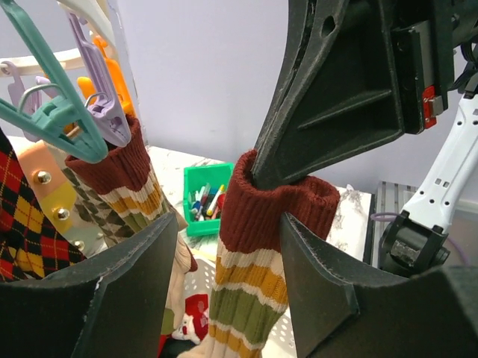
[request] Treating the picture as a map oriented with north at the top, which is further south: the argyle sock at (39, 253) or the teal clip at (65, 110)?
(A) the teal clip (B) the argyle sock
[reply] (B)
[request] Taking image rows numbered from the bottom, is the row of the teal clip at (65, 110) minus the row of the argyle sock at (39, 253) negative or positive?
(A) positive (B) negative
[reply] (A)
[request] Is nudging the argyle sock at (39, 253) to the left in the camera frame the way to close the gap between it and the gripper?
(A) no (B) yes
[reply] (A)
[request] Would the teal clip at (65, 110) need a longer hook than the argyle sock at (39, 253) to pull it in to the camera?
(A) no (B) yes
[reply] (A)
[request] If this photo were mirrored left to right, would the teal clip at (65, 110) end up on the left half?
(A) yes (B) no
[reply] (B)
